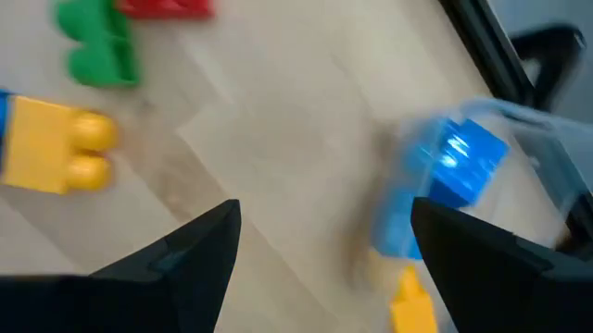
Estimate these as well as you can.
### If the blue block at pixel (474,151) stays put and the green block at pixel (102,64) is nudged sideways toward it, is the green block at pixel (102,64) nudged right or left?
Right

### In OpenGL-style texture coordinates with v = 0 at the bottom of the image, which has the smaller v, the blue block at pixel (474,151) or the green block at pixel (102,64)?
The blue block

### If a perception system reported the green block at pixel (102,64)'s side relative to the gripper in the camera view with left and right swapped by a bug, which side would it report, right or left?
Right

